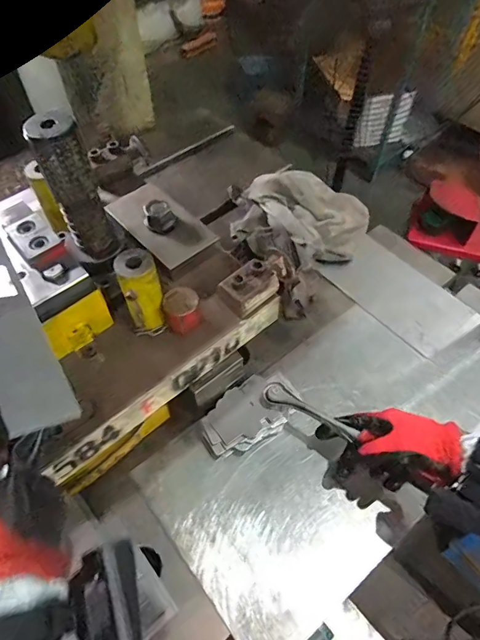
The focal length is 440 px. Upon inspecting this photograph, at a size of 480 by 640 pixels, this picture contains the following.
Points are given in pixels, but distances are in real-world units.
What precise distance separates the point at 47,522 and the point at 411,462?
0.336 meters

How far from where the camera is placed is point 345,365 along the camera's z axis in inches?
24.70

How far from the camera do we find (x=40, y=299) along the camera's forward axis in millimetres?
424

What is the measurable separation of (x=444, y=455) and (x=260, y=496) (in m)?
0.216

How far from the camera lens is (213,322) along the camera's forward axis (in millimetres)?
517

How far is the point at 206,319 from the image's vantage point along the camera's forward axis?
51.6 cm

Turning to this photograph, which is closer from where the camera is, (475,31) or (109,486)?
(109,486)

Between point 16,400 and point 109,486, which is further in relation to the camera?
point 109,486

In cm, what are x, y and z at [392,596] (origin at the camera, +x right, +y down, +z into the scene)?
(41.3, 74.6, 118.6)

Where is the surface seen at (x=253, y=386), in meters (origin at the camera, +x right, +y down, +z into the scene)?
(0.018, 0.087, 0.574)

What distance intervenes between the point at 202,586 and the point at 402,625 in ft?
3.145

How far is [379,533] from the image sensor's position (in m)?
0.506

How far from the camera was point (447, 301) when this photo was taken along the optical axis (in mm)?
678

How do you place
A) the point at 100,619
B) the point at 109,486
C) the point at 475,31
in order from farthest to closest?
the point at 475,31 → the point at 109,486 → the point at 100,619

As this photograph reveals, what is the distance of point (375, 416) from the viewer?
0.486 metres

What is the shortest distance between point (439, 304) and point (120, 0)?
74.5cm

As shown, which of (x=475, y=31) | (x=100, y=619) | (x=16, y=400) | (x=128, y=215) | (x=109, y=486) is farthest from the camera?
(x=475, y=31)

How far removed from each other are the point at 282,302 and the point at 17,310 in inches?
15.11

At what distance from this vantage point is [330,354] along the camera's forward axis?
2.091ft

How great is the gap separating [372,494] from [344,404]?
0.115m

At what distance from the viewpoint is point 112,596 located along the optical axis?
0.933 ft

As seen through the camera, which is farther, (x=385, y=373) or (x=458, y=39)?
(x=458, y=39)

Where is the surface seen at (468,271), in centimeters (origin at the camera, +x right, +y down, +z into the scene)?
(59.2, -12.7, 113.8)
